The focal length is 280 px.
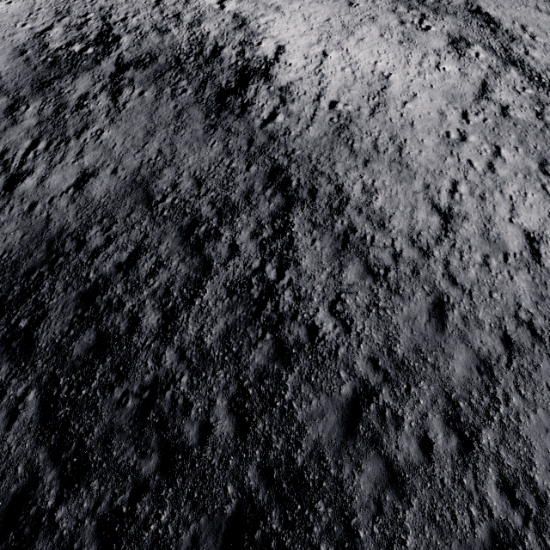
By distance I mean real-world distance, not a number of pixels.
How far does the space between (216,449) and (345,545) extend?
368 cm

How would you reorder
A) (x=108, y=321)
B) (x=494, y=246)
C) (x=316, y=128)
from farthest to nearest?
(x=316, y=128) → (x=494, y=246) → (x=108, y=321)

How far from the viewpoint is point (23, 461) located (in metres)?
7.62

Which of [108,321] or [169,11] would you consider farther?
[169,11]

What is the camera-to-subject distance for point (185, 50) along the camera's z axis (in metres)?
16.4

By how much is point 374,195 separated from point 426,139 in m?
4.93

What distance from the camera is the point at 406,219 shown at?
34.8 feet

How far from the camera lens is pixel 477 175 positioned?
472 inches

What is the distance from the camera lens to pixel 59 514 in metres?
7.05

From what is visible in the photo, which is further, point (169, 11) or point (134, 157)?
point (169, 11)

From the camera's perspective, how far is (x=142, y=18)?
59.5 feet

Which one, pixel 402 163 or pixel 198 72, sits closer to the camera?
pixel 402 163

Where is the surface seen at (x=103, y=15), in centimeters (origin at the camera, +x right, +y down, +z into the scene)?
(-1126, -1702, 1806)

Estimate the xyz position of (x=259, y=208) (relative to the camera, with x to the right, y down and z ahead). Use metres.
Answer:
(-0.60, -2.65, 10.95)

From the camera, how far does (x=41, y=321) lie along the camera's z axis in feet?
30.4

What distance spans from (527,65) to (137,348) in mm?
27778

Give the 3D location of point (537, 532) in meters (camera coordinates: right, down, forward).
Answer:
(6.03, 5.91, 6.32)

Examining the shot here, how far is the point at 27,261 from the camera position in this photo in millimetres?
10242

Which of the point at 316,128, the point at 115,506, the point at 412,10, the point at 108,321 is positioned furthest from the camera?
the point at 412,10

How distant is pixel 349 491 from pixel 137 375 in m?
6.61

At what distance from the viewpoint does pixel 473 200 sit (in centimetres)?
1120

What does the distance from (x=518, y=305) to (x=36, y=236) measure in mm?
17430

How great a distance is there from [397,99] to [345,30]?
28.6 feet
